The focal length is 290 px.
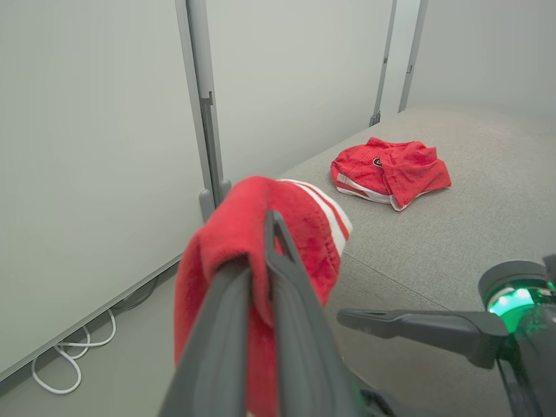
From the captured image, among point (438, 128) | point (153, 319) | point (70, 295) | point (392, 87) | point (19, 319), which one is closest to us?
point (19, 319)

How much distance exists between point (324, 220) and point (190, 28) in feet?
2.220

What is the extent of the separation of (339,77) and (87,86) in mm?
931

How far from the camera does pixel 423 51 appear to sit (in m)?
1.319

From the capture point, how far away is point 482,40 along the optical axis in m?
1.149

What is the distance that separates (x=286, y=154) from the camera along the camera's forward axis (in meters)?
1.061

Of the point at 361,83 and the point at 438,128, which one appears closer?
the point at 438,128

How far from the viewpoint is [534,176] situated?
0.584 meters

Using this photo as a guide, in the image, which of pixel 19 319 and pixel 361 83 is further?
pixel 361 83

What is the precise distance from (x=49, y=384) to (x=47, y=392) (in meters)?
0.016

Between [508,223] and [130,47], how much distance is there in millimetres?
741

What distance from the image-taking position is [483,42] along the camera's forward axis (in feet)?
3.770

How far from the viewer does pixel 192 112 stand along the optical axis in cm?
68.5

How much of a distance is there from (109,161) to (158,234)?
0.778 ft

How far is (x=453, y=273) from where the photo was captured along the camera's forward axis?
1.273ft

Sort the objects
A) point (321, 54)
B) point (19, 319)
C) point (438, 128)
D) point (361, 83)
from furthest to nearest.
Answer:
point (361, 83), point (321, 54), point (438, 128), point (19, 319)

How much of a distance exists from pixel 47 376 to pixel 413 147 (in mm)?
908

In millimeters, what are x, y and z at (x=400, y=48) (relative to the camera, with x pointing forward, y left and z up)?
(1368, -600, 786)

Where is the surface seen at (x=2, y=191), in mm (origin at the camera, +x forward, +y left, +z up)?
(445, 466, 27)

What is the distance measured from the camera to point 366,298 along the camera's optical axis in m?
0.423

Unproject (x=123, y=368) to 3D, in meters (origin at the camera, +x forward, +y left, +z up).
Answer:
(0.629, 0.352, -0.365)

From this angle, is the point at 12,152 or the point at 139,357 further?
the point at 139,357

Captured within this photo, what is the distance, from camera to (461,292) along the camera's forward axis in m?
0.371
